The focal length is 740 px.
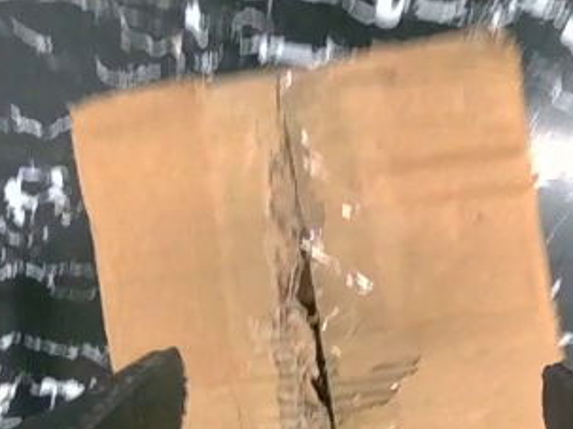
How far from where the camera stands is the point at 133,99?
0.249 meters

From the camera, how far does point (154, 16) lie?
0.444 metres

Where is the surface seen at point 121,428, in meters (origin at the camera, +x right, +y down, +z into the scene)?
(-0.026, 0.034, 0.116)

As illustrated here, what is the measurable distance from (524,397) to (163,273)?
122 mm

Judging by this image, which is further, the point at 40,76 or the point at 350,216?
the point at 40,76

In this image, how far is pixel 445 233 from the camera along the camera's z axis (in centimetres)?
22.4

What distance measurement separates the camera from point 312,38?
41.8 centimetres

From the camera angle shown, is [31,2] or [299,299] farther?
[31,2]

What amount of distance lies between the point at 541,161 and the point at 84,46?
0.271 meters

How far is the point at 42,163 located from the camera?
1.520ft

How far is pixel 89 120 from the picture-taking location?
25.4 centimetres

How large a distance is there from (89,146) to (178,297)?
5.8cm

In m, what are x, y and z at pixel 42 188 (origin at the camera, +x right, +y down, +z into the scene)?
(-0.144, -0.015, 0.463)

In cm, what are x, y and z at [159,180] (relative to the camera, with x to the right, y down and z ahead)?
(-4.0, -1.0, 24.7)

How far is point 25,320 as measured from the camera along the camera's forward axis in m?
0.467

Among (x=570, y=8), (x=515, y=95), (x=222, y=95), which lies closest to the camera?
(x=515, y=95)

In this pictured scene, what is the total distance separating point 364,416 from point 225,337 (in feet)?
0.168

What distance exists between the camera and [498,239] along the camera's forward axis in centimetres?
21.9

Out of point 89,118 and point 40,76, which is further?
point 40,76

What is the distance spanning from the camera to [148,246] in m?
0.248

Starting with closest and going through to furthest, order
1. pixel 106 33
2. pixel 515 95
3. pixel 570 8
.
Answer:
pixel 515 95
pixel 570 8
pixel 106 33

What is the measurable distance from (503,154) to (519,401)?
76 mm

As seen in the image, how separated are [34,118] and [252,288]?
0.279m
